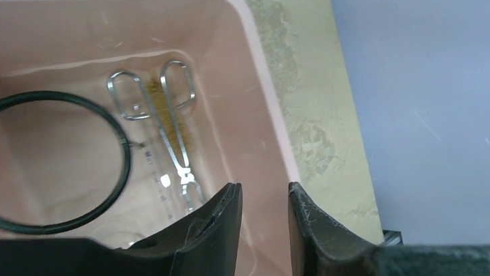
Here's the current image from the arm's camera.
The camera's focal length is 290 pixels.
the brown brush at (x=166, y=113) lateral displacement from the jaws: 11.8 cm to the left.
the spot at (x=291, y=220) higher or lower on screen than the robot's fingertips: Lower.
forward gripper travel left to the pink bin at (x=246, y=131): 10.2 cm.
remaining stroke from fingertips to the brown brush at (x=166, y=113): 15.7 cm.
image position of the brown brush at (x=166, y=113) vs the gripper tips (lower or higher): Higher.
